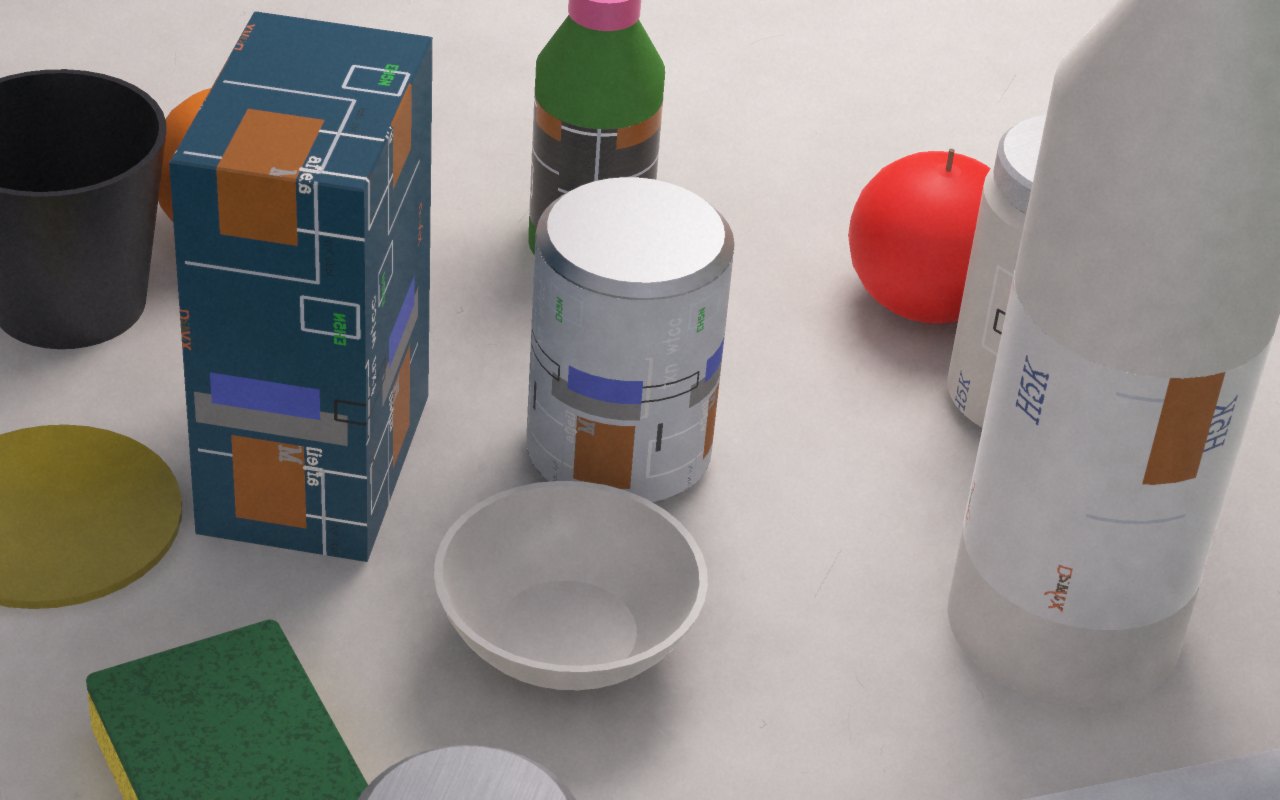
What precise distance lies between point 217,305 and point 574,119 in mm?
218

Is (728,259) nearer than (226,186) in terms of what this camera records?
No

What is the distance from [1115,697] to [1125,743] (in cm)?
1.9

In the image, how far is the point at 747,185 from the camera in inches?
44.41

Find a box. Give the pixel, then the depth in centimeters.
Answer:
[305,281], 84.0 centimeters

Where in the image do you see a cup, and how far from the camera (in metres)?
(84, 233), 0.961 metres

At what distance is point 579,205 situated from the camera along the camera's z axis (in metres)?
0.918

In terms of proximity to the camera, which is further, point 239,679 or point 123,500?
point 123,500

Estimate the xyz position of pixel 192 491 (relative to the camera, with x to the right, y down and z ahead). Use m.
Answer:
(-0.167, 0.034, 0.913)

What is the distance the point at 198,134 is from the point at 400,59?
0.275 feet

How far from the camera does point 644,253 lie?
0.898 metres

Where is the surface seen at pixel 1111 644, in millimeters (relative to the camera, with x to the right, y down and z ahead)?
(167, 87, 868)

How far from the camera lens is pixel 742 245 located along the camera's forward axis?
1092 mm

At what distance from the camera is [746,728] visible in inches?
34.25

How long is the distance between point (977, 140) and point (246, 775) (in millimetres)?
528

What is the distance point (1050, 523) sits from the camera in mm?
839

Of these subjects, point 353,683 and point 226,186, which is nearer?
point 226,186

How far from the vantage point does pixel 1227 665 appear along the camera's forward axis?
0.910 meters

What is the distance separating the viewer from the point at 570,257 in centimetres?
89.3
